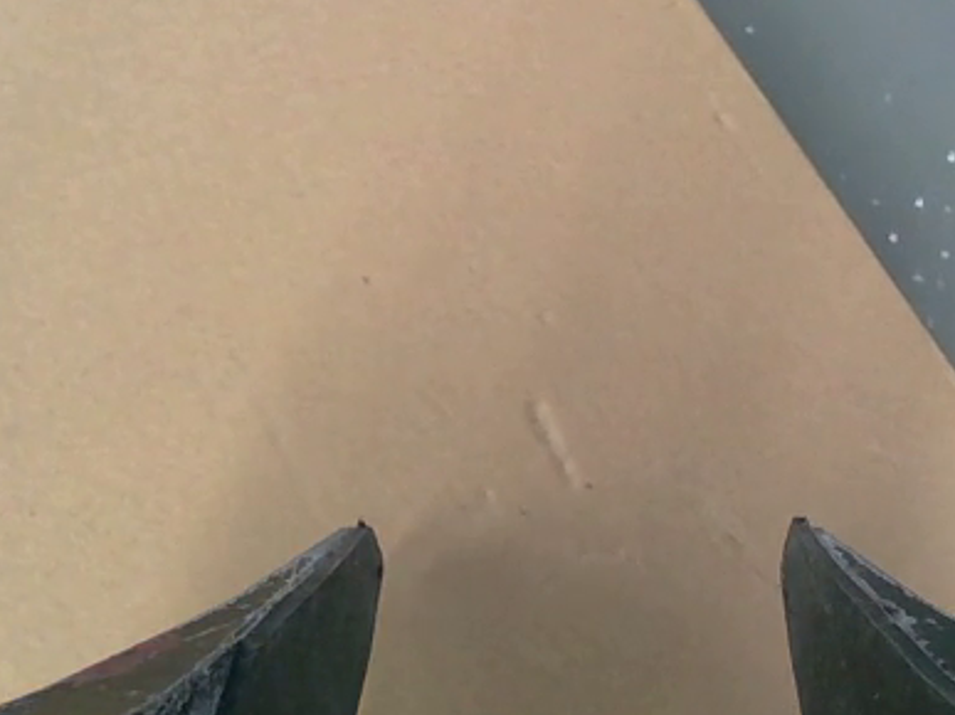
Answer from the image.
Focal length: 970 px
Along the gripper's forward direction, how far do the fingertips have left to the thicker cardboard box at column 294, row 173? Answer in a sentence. Measured along the approach axis, the fingertips are short of the thicker cardboard box at column 294, row 173 by 8.4 centimetres.
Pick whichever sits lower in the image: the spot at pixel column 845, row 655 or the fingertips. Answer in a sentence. In the image, the spot at pixel column 845, row 655 appears lower than the fingertips.
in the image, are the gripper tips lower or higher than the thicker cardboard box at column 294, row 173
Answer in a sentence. In the image, the gripper tips appear lower than the thicker cardboard box at column 294, row 173.
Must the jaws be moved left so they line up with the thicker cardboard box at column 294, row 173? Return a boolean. True
